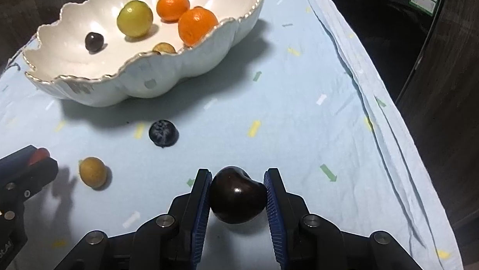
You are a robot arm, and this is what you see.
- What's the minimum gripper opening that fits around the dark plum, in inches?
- approximately 1.1 in
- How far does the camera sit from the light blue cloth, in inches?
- approximately 7.5 in
